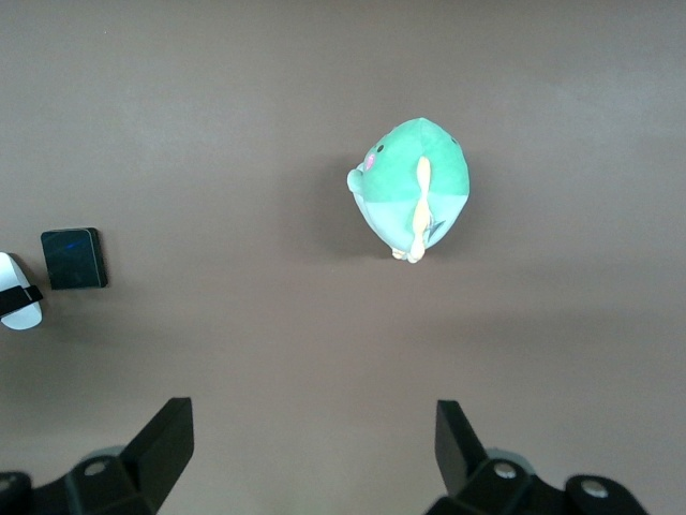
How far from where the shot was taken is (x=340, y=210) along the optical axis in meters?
0.554

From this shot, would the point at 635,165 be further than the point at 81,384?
No

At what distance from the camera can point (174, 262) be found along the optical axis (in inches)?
22.74

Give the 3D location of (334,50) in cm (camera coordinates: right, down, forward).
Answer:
(-1.4, -26.0, 51.6)

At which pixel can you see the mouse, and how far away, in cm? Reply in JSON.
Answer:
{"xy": [16, 305], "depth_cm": 56.1}

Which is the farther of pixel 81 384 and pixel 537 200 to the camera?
pixel 81 384

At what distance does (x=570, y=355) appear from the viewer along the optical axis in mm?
579

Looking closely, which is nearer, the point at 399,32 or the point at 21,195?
the point at 399,32

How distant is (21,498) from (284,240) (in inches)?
18.67

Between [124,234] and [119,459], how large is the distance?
20.90 inches

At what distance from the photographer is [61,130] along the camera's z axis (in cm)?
54.9

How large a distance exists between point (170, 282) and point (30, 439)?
353 mm

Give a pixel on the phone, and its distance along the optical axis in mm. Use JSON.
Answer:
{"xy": [74, 259], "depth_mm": 569}

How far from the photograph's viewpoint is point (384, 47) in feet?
1.684

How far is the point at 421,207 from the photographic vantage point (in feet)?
1.219

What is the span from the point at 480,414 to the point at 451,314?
0.160m

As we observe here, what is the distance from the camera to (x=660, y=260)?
0.548 m

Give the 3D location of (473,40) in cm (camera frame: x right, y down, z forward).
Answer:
(15.7, -27.0, 50.7)

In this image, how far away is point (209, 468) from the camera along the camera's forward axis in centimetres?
64.0
